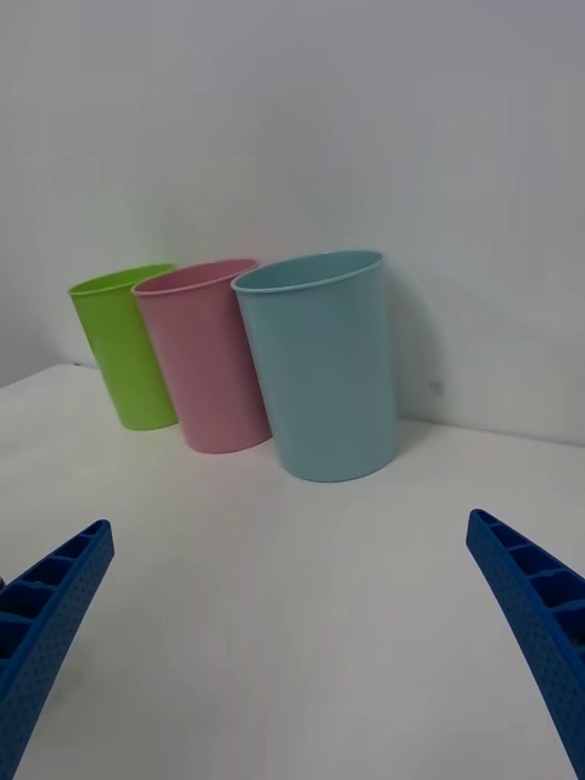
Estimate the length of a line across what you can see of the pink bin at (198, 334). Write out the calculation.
Physical span ≈ 26.8 cm
Opposite edges: (194, 265), (227, 451)
Apparent span = sqrt((227 - 194)^2 + (451 - 265)^2) = 189 px
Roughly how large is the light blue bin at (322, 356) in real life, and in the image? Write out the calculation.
Physical span ≈ 26.5 cm
Opposite edges: (303, 257), (358, 476)
Apparent span = sqrt((358 - 303)^2 + (476 - 257)^2) = 226 px
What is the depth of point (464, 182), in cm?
46.6
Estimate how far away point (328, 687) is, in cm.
31.9
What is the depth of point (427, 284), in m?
0.534
